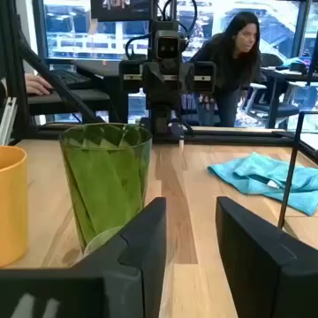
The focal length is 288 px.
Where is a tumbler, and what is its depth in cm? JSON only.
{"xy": [108, 180], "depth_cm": 26.0}
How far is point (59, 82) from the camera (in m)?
0.739
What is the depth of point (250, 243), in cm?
7.3
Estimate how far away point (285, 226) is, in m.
0.362
